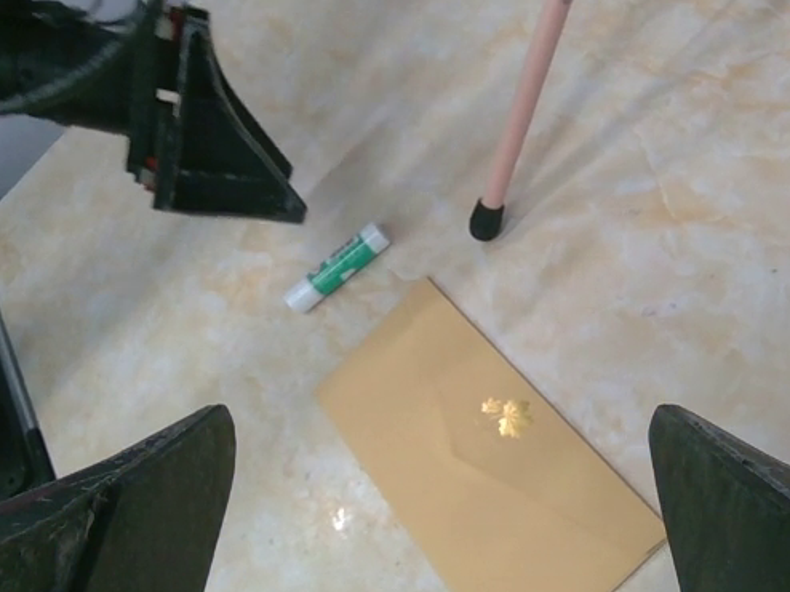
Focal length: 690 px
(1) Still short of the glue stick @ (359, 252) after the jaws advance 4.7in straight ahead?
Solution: Yes.
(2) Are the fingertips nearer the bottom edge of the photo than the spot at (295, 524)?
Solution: No.
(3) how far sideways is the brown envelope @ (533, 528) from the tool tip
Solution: Right: 1.7in.
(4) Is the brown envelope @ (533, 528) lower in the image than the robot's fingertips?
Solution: Yes.
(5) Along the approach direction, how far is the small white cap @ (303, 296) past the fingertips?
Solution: 9.6in.
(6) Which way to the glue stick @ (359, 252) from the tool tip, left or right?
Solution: Left.
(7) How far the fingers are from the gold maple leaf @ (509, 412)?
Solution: 10.0in.
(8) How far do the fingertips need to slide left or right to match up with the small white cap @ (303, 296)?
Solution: Left: 4.1in.
